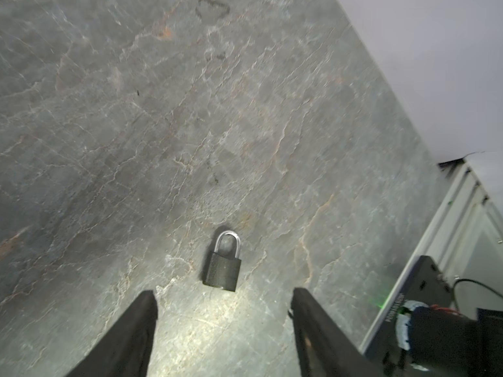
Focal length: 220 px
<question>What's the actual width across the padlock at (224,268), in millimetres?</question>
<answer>Roughly 30 mm</answer>
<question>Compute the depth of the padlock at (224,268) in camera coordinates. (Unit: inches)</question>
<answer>Roughly 8.1 in</answer>
